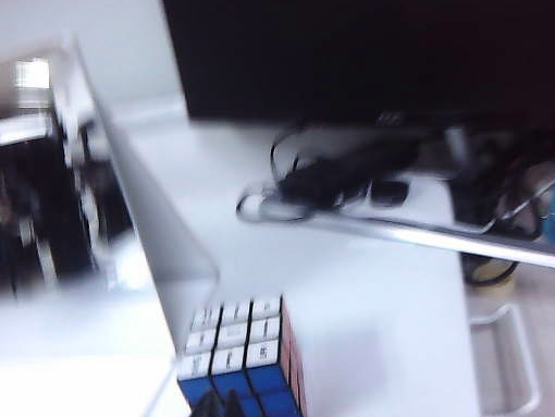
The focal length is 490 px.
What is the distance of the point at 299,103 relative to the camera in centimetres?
49.0

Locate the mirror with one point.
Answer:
(33, 194)

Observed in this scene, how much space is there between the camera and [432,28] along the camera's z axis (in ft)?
1.221

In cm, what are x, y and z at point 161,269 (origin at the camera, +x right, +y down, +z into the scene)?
(-10.5, 5.5, 44.8)

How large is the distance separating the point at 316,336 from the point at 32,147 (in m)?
0.230

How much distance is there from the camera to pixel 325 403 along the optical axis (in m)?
0.293

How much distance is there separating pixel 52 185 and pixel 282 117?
0.252 metres

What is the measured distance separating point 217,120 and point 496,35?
322 millimetres

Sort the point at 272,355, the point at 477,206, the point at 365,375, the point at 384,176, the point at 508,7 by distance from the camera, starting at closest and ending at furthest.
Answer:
the point at 272,355
the point at 365,375
the point at 508,7
the point at 477,206
the point at 384,176

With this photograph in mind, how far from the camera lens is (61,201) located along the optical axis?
33.7cm

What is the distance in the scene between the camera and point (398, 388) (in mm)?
290

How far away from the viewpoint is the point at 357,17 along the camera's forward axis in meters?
0.406

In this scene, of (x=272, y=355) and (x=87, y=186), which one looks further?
(x=87, y=186)

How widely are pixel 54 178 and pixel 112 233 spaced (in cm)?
5.3

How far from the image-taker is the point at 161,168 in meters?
0.710

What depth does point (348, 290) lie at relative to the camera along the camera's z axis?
1.245 feet

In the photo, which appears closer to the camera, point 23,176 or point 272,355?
point 272,355

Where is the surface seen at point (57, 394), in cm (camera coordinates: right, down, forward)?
(-15.9, 13.4, 35.7)
